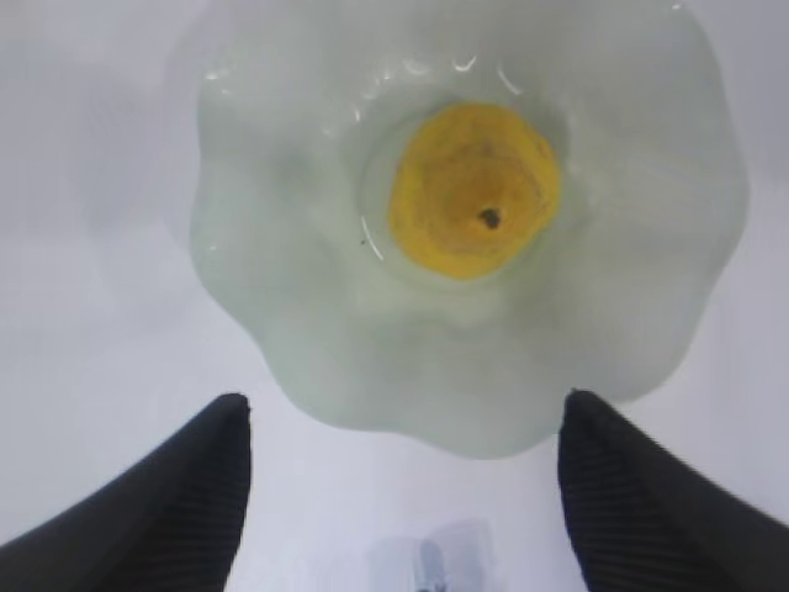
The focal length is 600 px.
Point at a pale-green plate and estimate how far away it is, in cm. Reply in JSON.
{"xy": [285, 284], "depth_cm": 29.2}
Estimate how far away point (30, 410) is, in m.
0.294
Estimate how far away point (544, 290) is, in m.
0.294
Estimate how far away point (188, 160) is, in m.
0.292
